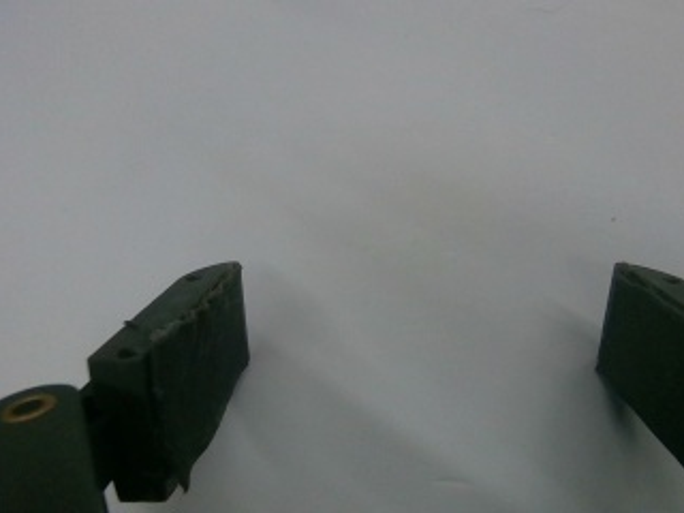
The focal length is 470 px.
(1) What's the camera depth reading for the spot at pixel (105, 336), in centimetres?
Solution: 11.7
(2) checking depth order, the spot at pixel (379, 242) or the spot at pixel (343, 437) nearer the camera?
Solution: spot at pixel (343, 437)
(3) Which is nearer to the camera, would you say: the spot at pixel (379, 216) or the spot at pixel (484, 479)?
Solution: spot at pixel (484, 479)
(4) Compute the depth difference, the spot at pixel (293, 39) minus the spot at pixel (595, 135). In centimetres, please.
Solution: 2.8
(5) How far does the spot at pixel (293, 39) sit from the spot at pixel (343, 437), in centimetres?
Solution: 12.8
